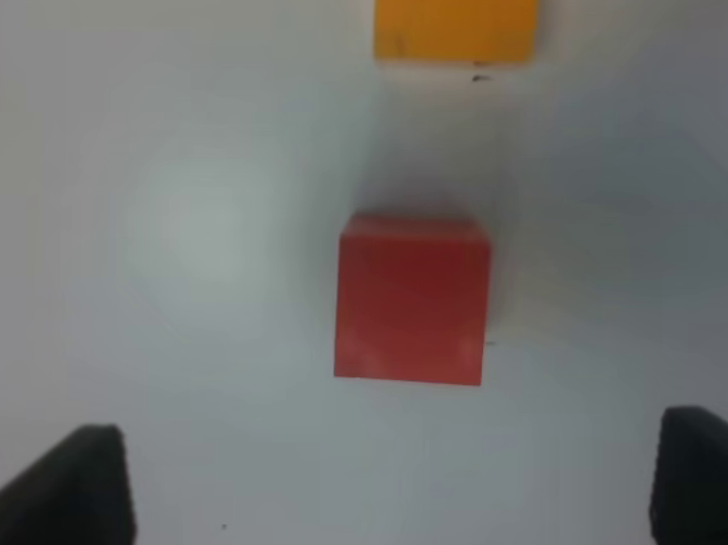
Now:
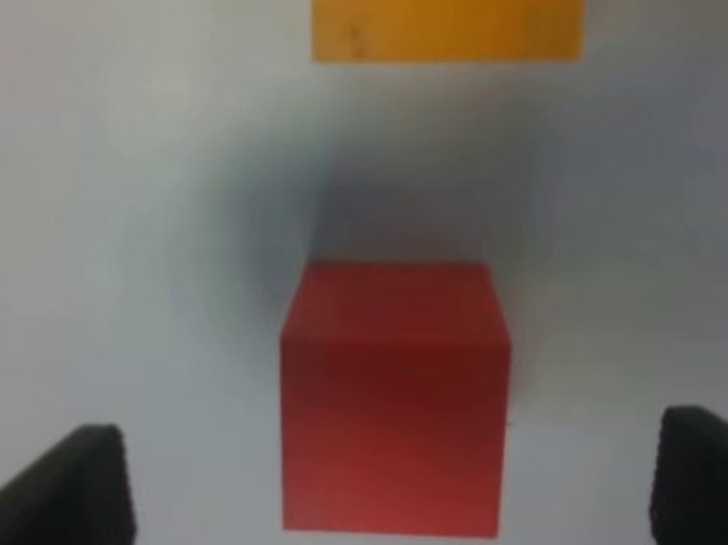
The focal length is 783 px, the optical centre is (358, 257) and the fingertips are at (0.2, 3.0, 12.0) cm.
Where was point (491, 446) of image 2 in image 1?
[476, 318]
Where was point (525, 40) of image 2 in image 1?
[498, 47]
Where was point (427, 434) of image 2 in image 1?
[434, 306]
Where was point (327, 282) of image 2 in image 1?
[368, 224]
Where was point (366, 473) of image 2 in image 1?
[393, 333]
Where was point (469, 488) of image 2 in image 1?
[461, 347]
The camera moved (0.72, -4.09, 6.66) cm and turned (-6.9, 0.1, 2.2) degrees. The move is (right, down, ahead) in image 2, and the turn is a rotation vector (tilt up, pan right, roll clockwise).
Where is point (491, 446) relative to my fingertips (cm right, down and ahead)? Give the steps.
Match in image 1: (476, 318)
Lens distortion: small
Corrected for the turn = (476, 318) rotated by (6.9, -0.1, -2.2) degrees = (475, 219)
Shift in y = 219 − 446 = -227 px
Pixels from centre = 219 − 257 = -38 px
Depth = (focal length × move down − pixels from centre × move ahead) ÷ shift = (783 × (-4.09) − (-38) × 6.66) ÷ (-227) = (-3202.47 − (-253.08)) ÷ (-227) = -2949.39 ÷ (-227) = 13.0 cm
Right of the camera = (x − centre x) × depth ÷ focal length = (491 − 358) × 13.0 ÷ 783 = 2.2 cm
Down from the camera = (y − centre y) × depth ÷ focal length = (446 − 257) × 13.0 ÷ 783 = 3.1 cm
From the fingertips = (right, down, depth) − fingertips = (2.2, 3.1, 13.0) − (0.2, 3.0, 12.0) = (2.0, 0.1, 1.0) cm
Would the fingertips close on that exact spot? maybe
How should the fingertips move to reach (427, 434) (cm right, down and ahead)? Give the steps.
Match in image 1: (434, 306)
Lens distortion: small
Corrected for the turn = (434, 306) rotated by (6.9, -0.1, -2.2) degrees = (433, 209)
Shift in y = 209 − 434 = -225 px
Pixels from centre = 209 − 257 = -48 px
Depth = (focal length × move down − pixels from centre × move ahead) ÷ shift = (783 × (-4.09) − (-48) × 6.66) ÷ (-225) = (-3202.47 − (-319.68)) ÷ (-225) = -2882.79 ÷ (-225) = 12.8 cm
Right of the camera = (x − centre x) × depth ÷ focal length = (427 − 358) × 12.8 ÷ 783 = 1.1 cm
Down from the camera = (y − centre y) × depth ÷ focal length = (434 − 257) × 12.8 ÷ 783 = 2.9 cm
From the fingertips = (right, down, depth) − fingertips = (1.1, 2.9, 12.8) − (0.2, 3.0, 12.0) = (0.9, -0.1, 0.8) cm
Would the fingertips close on that exact spot? maybe
